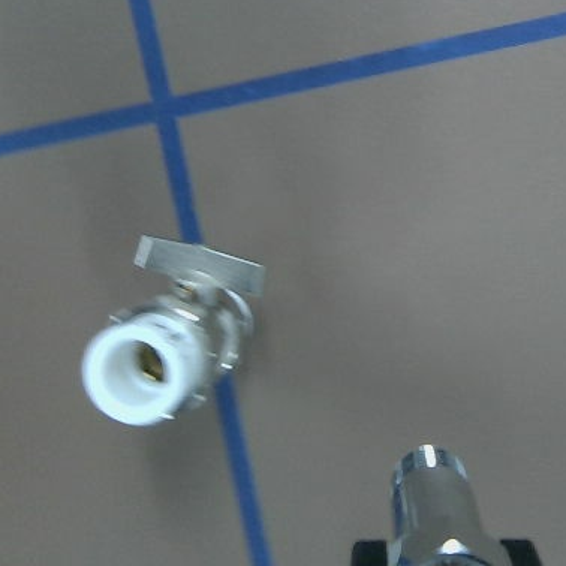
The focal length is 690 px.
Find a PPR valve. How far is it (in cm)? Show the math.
Location: (151, 367)
Edges: (129, 423), (215, 251)
Span in pixels = √((215 - 129)² + (423 - 251)²) = 192 px
Real span ≈ 7.2 cm
Distance = focal length · real span / span in pixels = 690 · 7.2 / 192 = 25.9 cm
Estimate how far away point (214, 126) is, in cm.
32.2
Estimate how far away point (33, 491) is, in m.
0.332
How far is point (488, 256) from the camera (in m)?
0.315
